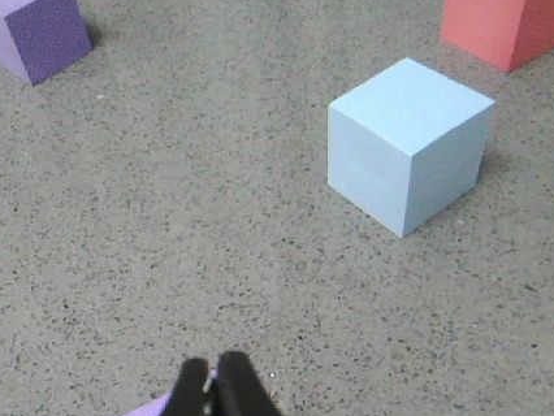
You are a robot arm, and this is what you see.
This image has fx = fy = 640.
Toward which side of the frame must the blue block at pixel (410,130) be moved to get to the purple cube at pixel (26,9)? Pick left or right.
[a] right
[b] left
b
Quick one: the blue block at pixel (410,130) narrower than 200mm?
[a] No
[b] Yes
b
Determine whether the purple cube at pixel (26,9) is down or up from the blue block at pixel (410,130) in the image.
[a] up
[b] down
a
